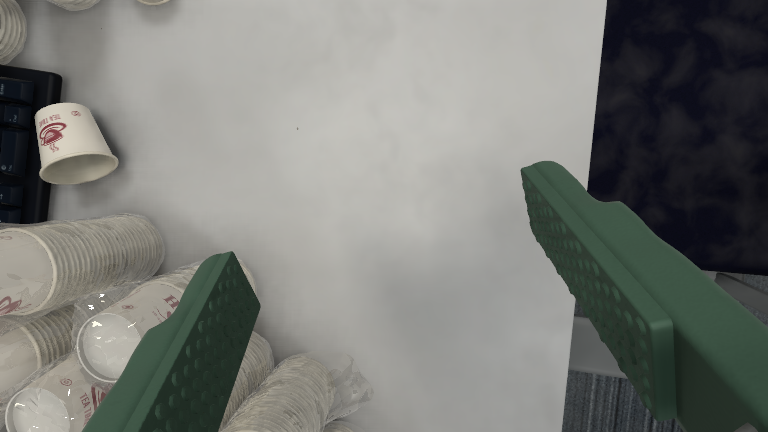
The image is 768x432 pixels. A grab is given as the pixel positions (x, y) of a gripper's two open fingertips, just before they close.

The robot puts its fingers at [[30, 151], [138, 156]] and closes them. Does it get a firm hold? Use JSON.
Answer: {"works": true}

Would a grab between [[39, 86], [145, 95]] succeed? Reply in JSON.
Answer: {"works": false, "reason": "slips"}

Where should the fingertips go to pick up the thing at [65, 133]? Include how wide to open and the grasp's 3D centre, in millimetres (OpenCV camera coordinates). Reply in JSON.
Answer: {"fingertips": [[30, 169], [115, 118]], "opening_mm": 82, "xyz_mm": [-239, -55, 364]}

